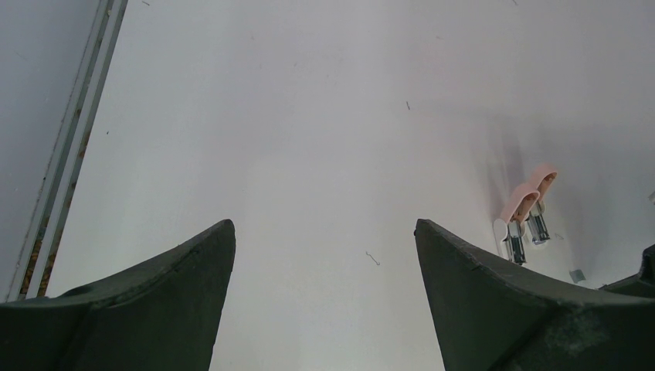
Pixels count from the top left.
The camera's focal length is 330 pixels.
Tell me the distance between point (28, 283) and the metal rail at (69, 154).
15.0 cm

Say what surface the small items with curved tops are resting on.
A white tabletop

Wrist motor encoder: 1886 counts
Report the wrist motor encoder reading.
1886 counts

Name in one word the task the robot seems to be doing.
Picking

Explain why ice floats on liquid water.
Ice floats because it is less dense than liquid water.

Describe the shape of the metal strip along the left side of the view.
It is long, straight and narrow, with a groove running along it.

